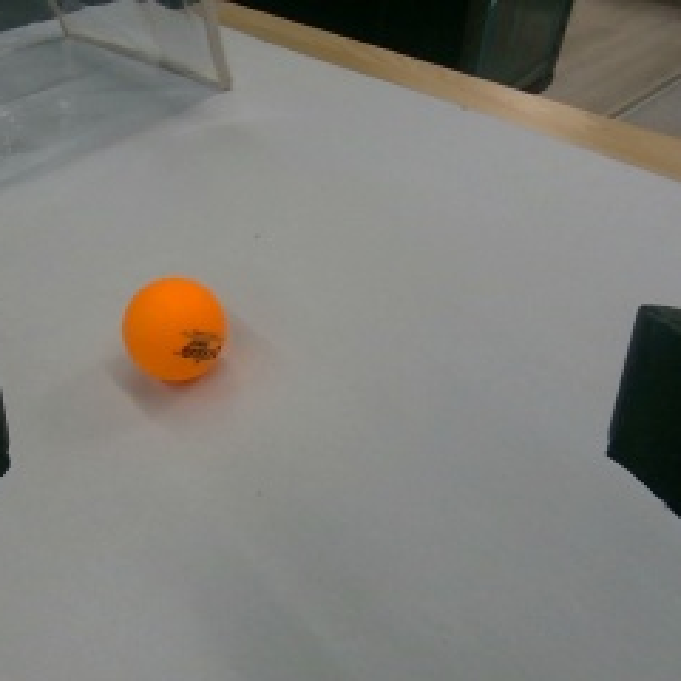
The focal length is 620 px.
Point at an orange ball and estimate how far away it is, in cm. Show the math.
Location: (174, 319)
Edges: (123, 330), (225, 330)
Size in pixels = 225 - 123 = 102 px
Physical size ≈ 3.8 cm
Distance = focal length · physical size / size in pixels = 620 · 3.8 / 102 = 23.1 cm
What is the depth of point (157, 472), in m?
0.218
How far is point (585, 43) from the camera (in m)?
2.367
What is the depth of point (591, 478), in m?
0.210
